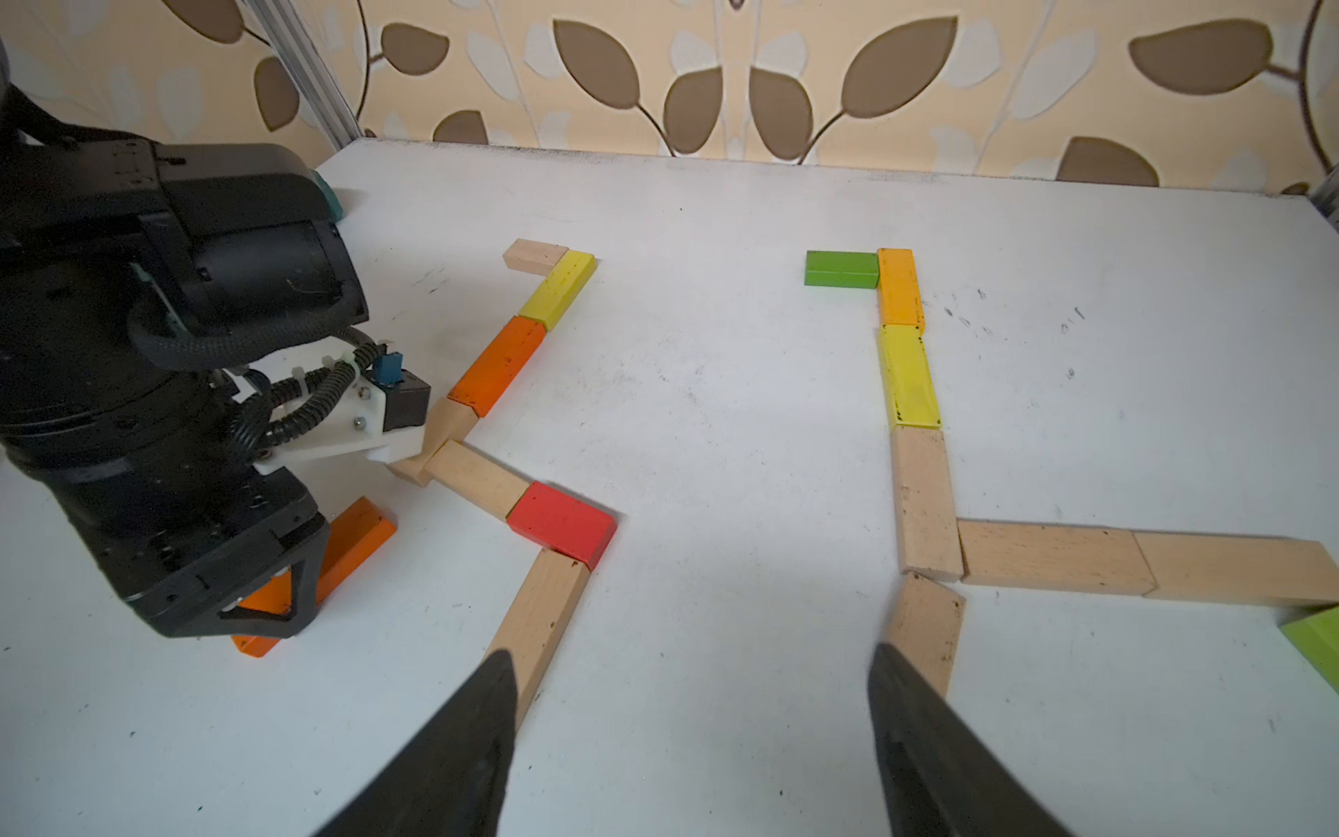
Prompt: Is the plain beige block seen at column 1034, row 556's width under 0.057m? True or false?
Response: True

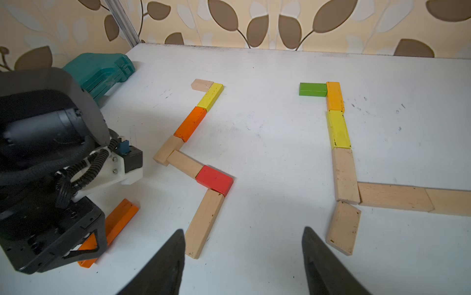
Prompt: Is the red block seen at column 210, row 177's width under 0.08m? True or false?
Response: True

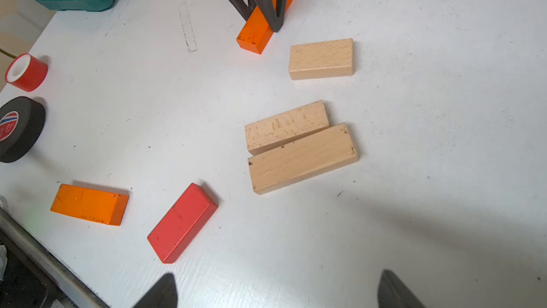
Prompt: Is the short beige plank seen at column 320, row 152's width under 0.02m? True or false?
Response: False

